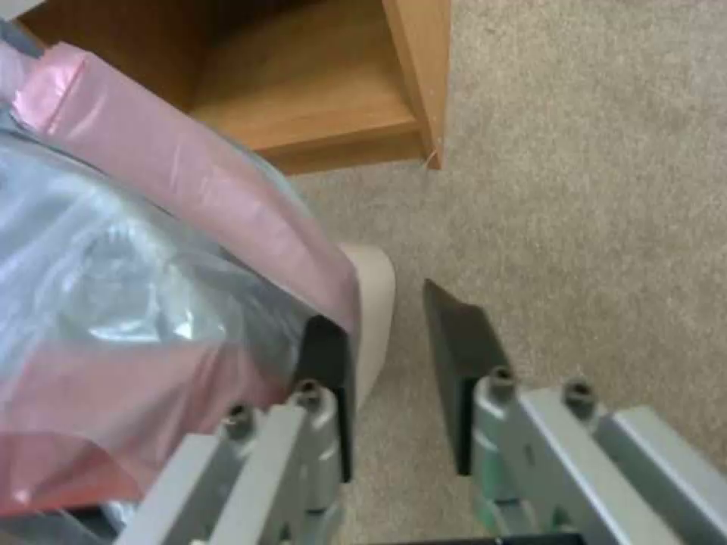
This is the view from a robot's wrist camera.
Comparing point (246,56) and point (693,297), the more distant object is point (246,56).
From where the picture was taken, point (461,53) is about 50.4 centimetres away.
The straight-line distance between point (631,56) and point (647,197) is 14.2 centimetres.
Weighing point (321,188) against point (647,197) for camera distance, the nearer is point (647,197).
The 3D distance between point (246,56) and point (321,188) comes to 21.5 centimetres.
